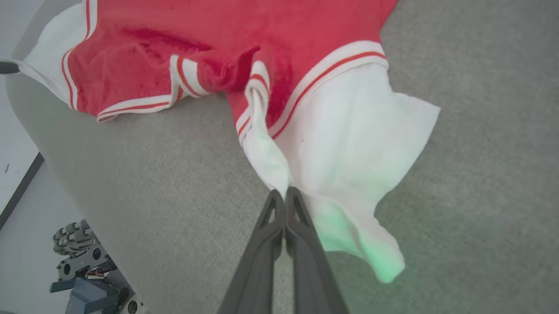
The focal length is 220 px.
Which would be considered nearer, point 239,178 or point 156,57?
point 239,178

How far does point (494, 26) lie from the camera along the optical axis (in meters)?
0.142

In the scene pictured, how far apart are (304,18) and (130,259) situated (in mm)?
258

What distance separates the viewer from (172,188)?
18.8 centimetres

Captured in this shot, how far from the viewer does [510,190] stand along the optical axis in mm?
121

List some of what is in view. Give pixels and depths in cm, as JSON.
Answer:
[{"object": "garment", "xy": [349, 131], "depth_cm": 12.5}]

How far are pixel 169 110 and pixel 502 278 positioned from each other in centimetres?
26.6

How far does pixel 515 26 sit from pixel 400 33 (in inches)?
2.99

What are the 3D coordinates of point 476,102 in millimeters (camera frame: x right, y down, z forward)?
(126, -34, 134)

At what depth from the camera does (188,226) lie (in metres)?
0.179

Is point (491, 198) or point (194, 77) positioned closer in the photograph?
point (491, 198)

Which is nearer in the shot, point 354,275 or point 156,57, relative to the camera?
point 354,275

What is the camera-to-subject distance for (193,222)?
17.7cm

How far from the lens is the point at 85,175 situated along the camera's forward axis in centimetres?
23.2

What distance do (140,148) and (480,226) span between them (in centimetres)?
26.6

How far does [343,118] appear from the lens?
0.124 m

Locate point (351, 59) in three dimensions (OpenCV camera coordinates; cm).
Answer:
(4.4, -5.9, 13.2)

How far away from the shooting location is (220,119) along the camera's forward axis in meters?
0.180
